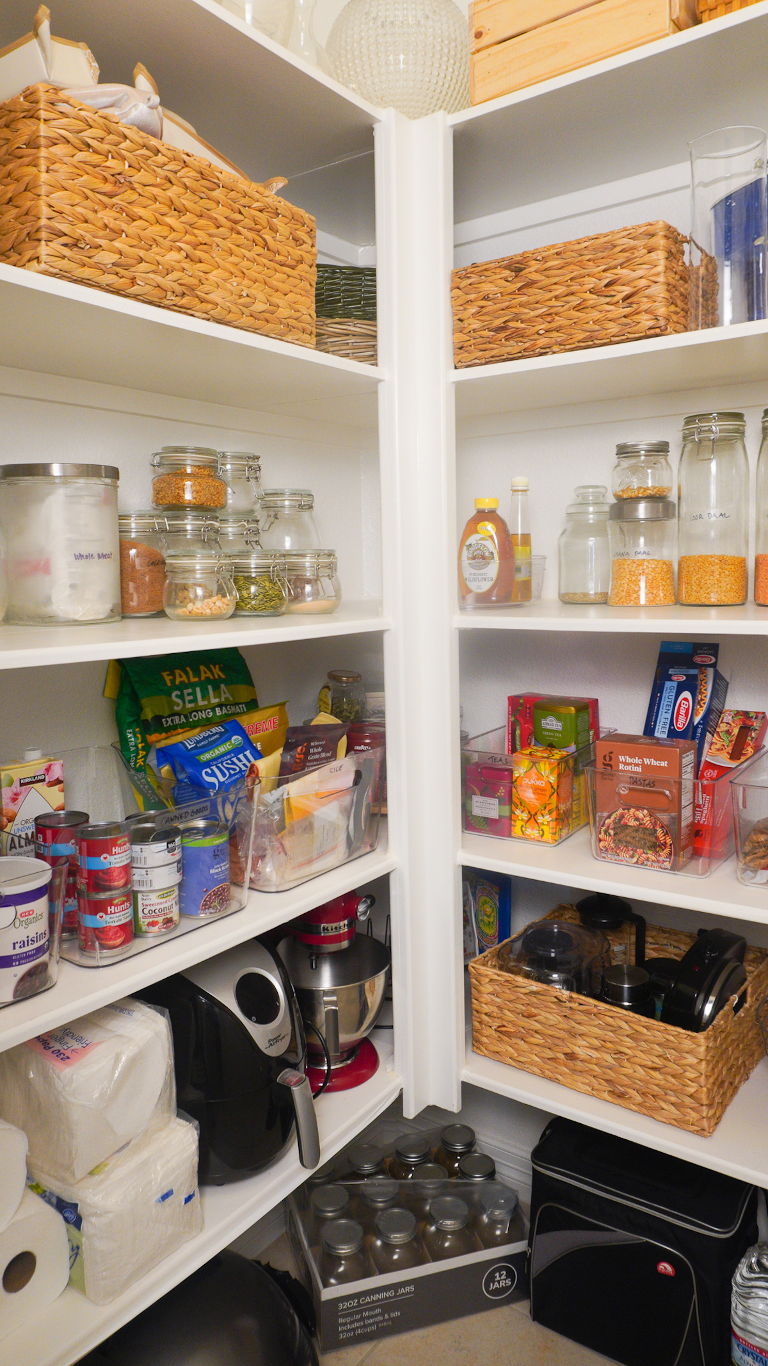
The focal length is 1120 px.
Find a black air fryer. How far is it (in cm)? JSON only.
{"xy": [240, 1060], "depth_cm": 152.0}
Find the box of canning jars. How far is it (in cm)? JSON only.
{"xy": [406, 1242], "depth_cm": 185.4}
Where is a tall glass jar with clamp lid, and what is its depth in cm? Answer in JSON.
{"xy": [712, 510], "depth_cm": 168.8}
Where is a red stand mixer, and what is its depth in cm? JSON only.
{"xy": [337, 989], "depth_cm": 178.2}
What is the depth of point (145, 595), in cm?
156.6
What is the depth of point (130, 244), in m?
1.324
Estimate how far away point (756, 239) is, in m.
1.494
